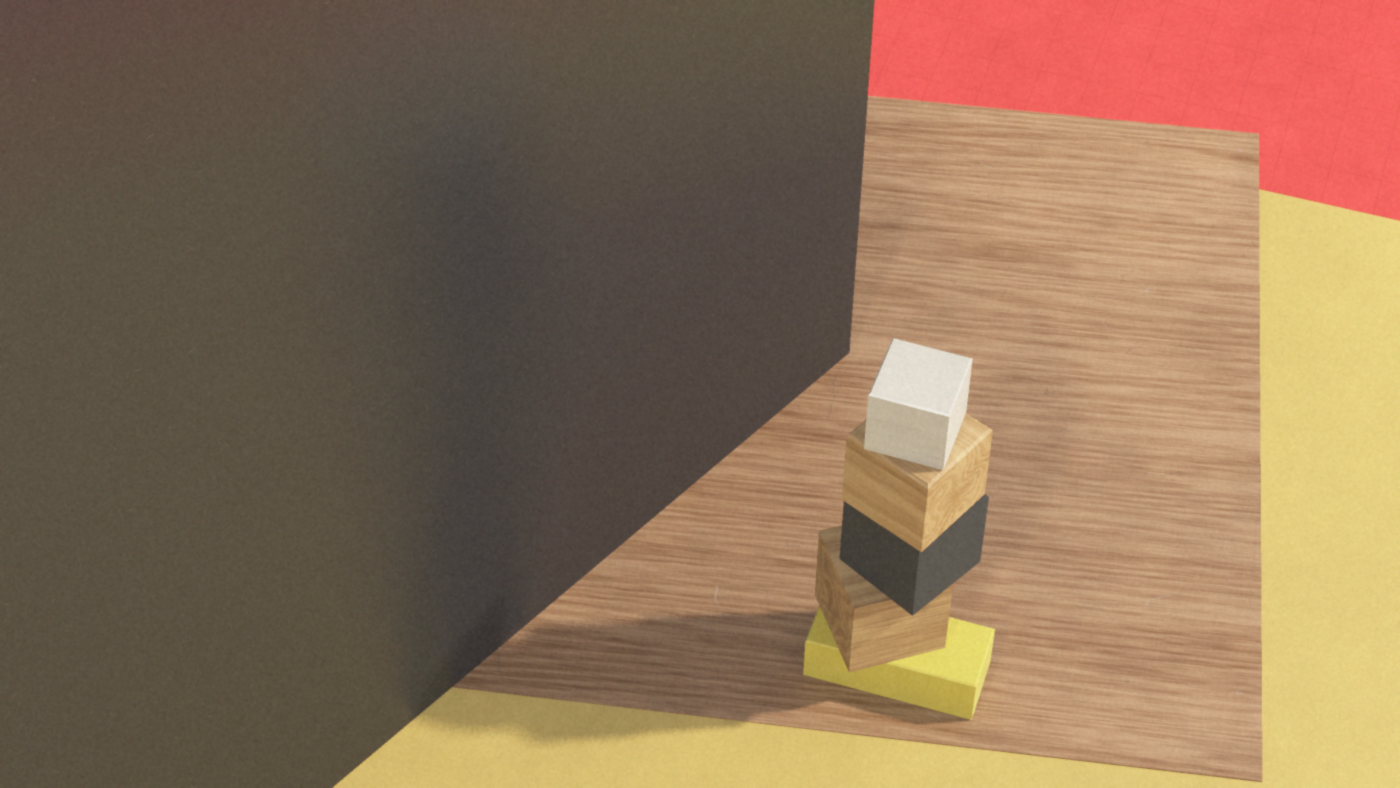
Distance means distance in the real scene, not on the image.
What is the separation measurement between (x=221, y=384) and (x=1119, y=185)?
472 mm

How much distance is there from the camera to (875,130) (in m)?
1.102

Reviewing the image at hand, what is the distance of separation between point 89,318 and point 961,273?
45.7 centimetres

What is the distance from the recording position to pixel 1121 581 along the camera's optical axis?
94.3cm

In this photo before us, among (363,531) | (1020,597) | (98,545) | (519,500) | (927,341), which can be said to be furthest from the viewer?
(927,341)

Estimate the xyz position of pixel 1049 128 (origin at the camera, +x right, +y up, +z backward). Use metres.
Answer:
(0.143, 0.109, -1.104)

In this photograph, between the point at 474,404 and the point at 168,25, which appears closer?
the point at 168,25

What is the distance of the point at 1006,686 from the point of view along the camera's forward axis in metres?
0.912

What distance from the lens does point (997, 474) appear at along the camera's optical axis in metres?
0.976

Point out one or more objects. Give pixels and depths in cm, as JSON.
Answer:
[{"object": "cube", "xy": [917, 403], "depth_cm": 80.5}]

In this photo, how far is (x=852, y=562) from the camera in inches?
34.43

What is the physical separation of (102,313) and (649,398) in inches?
10.91

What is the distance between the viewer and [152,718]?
0.779 meters

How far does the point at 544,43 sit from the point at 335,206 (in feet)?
0.266

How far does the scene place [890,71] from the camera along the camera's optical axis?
7.584 ft

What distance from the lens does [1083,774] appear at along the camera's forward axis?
88.8 cm

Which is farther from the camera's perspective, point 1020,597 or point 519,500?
point 1020,597

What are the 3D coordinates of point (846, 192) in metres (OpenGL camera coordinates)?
(0.052, 0.071, -0.947)
